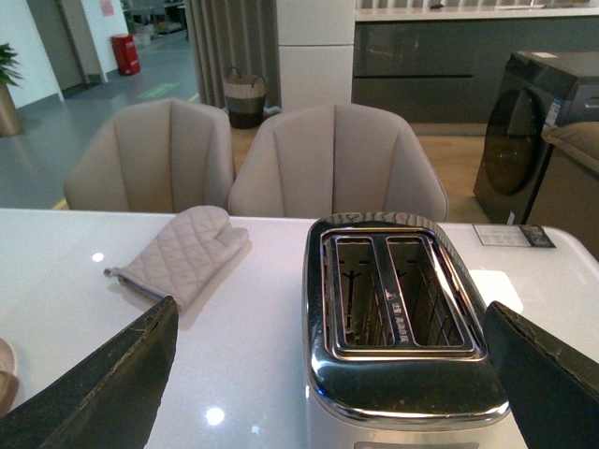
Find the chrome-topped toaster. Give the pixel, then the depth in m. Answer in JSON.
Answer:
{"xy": [403, 383], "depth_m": 0.254}

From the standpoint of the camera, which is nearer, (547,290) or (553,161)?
(547,290)

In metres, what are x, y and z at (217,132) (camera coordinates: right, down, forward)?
(-0.201, -0.237, 0.916)

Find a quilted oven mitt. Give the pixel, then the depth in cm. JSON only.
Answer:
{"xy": [183, 255], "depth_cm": 64.1}

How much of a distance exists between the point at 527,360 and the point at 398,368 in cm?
19.5

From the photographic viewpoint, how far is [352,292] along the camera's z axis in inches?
16.57

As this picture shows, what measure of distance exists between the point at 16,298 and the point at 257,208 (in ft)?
1.573

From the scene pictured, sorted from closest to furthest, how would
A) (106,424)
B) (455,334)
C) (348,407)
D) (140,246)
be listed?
(106,424), (348,407), (455,334), (140,246)

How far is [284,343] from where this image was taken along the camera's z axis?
0.524m

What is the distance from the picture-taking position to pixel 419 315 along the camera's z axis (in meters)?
0.415

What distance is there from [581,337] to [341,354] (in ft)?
1.500

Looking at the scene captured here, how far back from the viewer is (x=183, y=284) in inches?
22.54

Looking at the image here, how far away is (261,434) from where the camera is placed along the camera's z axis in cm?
41.6

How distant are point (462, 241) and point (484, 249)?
0.040 m

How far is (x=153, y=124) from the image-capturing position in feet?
3.204

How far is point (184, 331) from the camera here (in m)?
0.543

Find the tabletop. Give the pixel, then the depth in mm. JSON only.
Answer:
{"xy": [252, 355], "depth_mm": 506}

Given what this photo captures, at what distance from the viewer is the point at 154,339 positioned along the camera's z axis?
0.083 metres

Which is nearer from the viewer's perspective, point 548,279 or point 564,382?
point 564,382

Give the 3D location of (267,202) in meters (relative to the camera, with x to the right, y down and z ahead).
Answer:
(-0.076, -0.062, 0.884)
